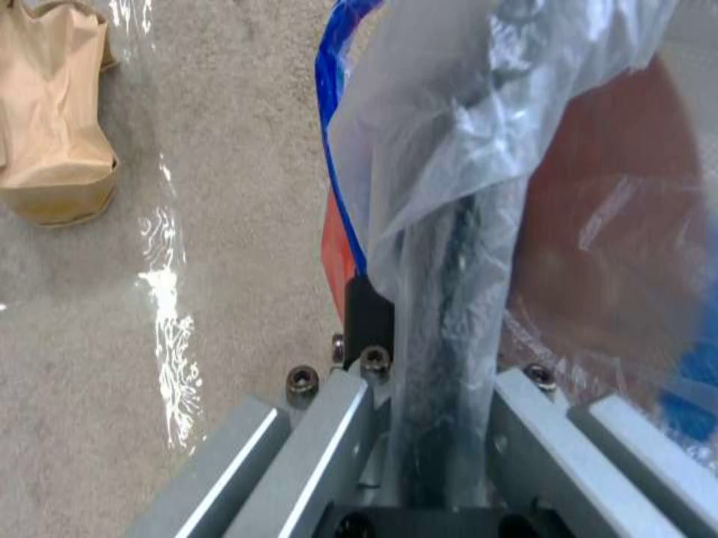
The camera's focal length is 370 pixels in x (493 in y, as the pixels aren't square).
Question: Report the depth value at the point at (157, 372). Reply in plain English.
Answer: The camera is 38.1 cm from the point at (157, 372).

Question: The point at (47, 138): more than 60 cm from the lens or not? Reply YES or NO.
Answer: NO.

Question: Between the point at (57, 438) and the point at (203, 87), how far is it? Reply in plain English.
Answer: That's roughly 30.9 cm.

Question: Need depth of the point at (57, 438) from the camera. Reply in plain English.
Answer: The camera is 35.6 cm from the point at (57, 438).

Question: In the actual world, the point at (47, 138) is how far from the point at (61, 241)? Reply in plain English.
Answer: Somewhere around 9.3 cm.

